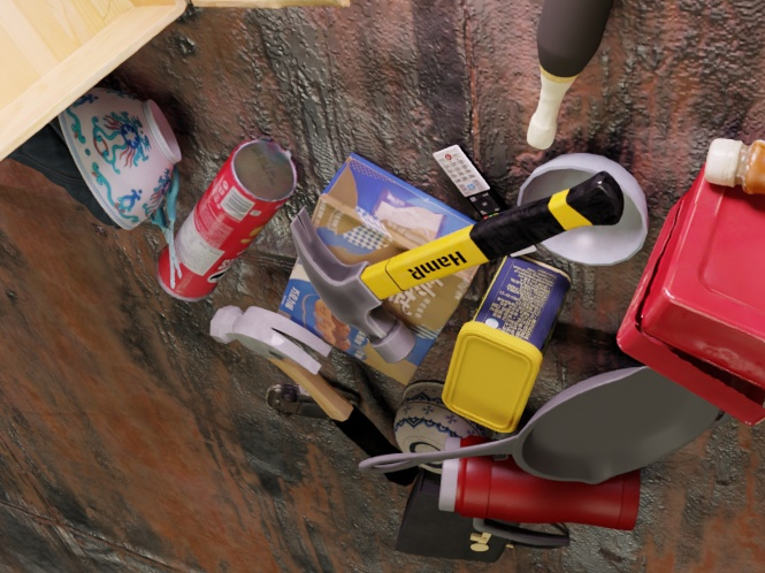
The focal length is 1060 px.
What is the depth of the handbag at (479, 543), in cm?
129.3
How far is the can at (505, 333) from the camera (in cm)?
97.2
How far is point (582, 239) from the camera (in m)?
0.831
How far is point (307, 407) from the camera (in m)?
1.244
